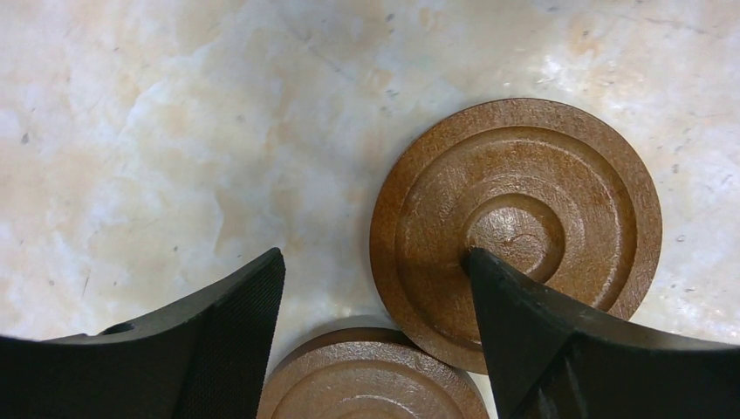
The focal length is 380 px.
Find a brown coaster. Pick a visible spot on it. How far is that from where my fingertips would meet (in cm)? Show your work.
Where the fingertips would meet: at (376, 258), depth ≈ 14.9 cm
Brown coaster: at (520, 182), depth ≈ 14.4 cm
Ahead = object depth − fingertip depth = 14.4 − 14.9 = -0.5 cm
Right of the fingertips ≈ 5.5 cm
Down from the fingertips ≈ -2.9 cm
Distance = √(ahead² + right² + down²) = √((-0.5)² + 5.5² + (-2.9)²) = 6.2 cm
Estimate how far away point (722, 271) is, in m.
0.152
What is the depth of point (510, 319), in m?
0.106
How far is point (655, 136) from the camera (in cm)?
14.4
